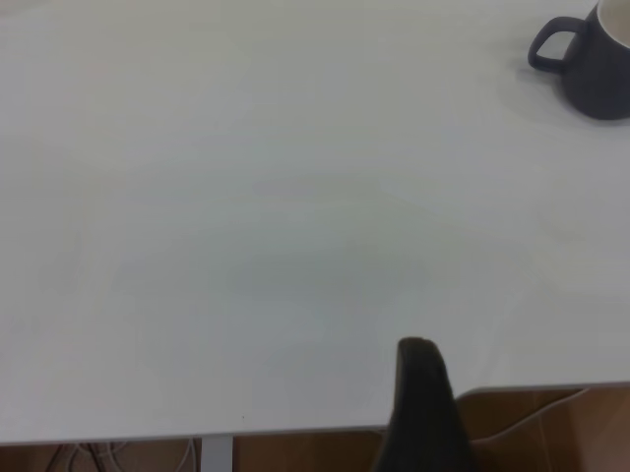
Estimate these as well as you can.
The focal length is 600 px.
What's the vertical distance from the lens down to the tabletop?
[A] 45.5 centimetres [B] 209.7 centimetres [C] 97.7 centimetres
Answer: A
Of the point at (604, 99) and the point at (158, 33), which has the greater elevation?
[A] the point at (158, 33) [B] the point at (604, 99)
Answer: B
